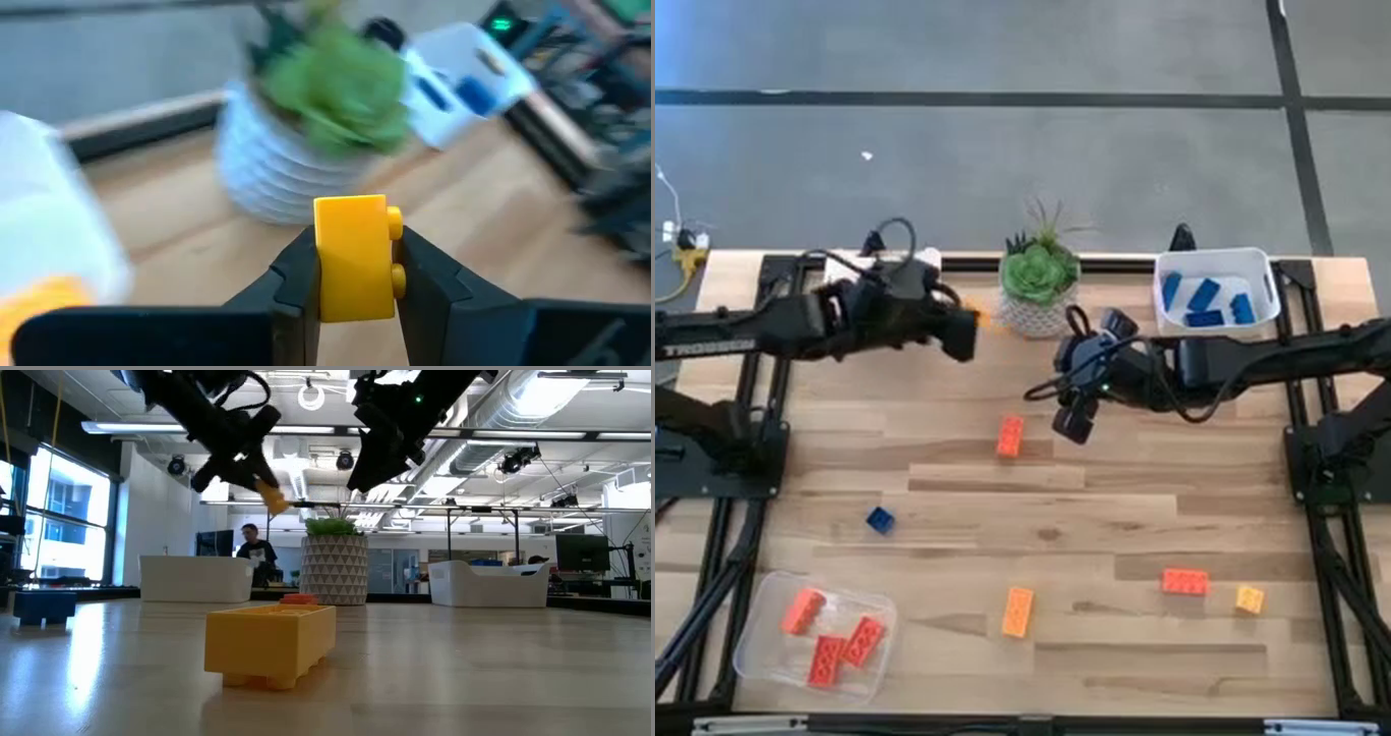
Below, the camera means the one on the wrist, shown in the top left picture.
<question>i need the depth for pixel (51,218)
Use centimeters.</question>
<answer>24.2</answer>
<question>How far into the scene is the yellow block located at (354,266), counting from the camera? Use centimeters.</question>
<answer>8.8</answer>
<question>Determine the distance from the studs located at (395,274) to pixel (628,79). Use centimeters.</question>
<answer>162.0</answer>
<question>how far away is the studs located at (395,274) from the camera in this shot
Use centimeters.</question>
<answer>8.7</answer>
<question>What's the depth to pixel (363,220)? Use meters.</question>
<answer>0.092</answer>
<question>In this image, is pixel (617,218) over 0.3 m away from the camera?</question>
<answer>yep</answer>
